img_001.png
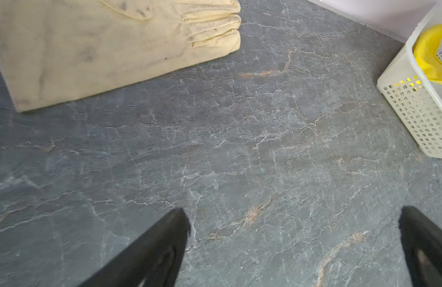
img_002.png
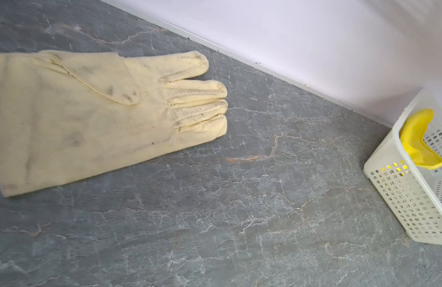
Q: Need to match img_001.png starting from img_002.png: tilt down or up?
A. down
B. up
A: A. down
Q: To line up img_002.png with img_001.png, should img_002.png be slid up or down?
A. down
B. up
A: B. up
